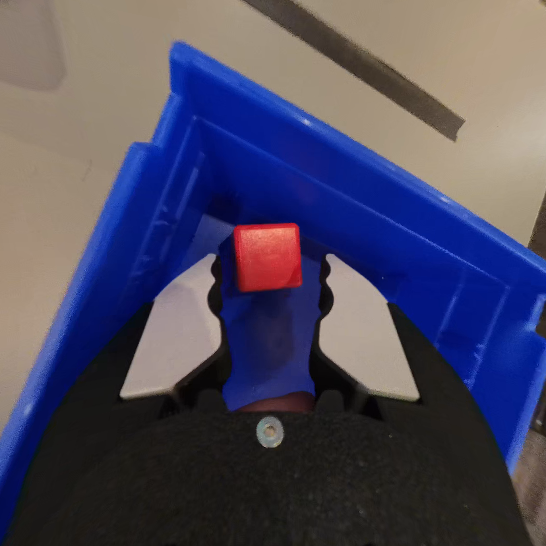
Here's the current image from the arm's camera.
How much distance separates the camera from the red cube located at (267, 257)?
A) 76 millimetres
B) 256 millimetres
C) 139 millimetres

C

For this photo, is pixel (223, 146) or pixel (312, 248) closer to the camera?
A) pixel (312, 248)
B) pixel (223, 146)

B

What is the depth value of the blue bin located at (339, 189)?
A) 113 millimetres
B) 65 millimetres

A

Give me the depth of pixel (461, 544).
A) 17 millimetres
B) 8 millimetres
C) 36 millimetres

C

